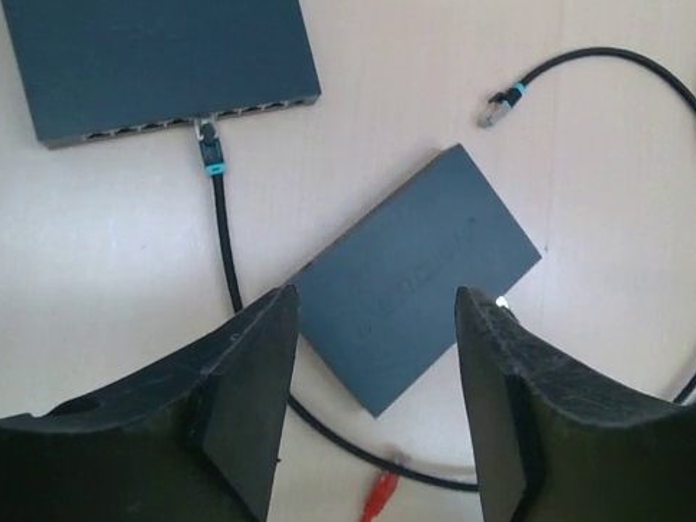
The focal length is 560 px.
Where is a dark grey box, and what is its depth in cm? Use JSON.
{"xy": [143, 39], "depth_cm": 31.7}
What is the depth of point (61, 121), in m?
0.300
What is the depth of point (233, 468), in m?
0.093
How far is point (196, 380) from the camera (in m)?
0.085
